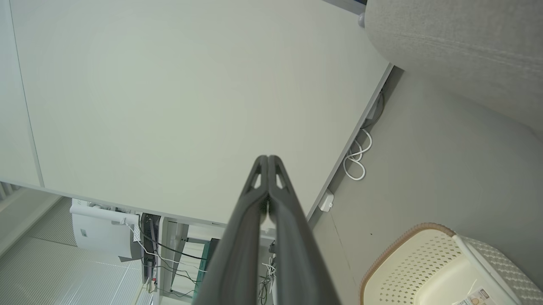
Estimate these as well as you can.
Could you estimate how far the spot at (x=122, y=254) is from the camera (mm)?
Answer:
1384mm
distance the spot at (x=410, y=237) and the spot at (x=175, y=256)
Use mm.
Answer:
1330mm
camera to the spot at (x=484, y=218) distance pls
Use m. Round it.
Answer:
0.40m
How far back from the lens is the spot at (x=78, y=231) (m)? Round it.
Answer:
1.28m
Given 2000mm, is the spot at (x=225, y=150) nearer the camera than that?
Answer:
yes
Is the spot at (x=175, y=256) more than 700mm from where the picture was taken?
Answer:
yes
